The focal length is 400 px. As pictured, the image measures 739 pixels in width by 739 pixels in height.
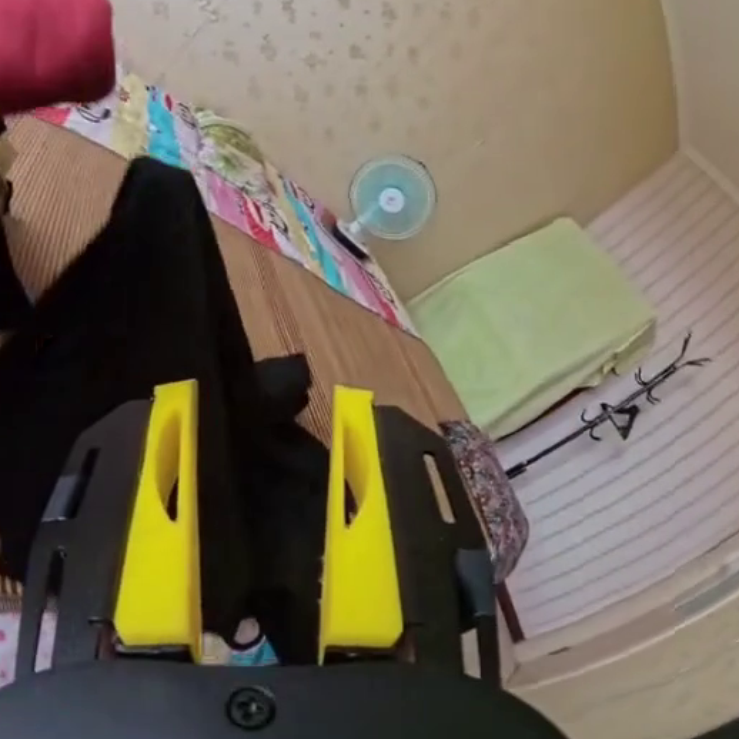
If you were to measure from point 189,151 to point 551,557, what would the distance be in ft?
9.06

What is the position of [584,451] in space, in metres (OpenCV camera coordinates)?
(1.328, 0.467, 2.299)

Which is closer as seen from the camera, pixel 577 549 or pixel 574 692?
pixel 574 692

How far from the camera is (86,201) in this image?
18.64 inches

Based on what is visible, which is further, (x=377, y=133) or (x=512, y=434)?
(x=512, y=434)

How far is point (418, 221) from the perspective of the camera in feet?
5.29

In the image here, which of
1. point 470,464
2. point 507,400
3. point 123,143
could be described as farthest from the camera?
point 507,400

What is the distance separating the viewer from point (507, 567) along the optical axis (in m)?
1.06

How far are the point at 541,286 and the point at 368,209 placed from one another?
125.7cm

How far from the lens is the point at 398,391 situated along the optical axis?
1066mm

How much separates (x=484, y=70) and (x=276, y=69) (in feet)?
3.07

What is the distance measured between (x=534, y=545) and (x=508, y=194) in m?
2.09

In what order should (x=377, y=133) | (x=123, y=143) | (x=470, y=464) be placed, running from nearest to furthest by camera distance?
(x=123, y=143) → (x=470, y=464) → (x=377, y=133)

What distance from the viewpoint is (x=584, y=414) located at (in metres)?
2.30

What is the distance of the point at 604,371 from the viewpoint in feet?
7.28

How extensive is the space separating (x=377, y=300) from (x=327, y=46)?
97.6 cm

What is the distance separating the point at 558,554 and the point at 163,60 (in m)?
3.12

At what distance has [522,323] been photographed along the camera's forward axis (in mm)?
2288

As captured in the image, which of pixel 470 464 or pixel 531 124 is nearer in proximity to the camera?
pixel 470 464

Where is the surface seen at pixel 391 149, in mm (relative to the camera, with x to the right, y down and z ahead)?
(138, -985, 1692)

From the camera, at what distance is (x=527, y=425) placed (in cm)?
248.6

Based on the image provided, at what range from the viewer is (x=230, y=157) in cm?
108.5

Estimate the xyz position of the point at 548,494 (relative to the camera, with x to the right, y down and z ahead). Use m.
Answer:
(1.151, 0.747, 2.379)
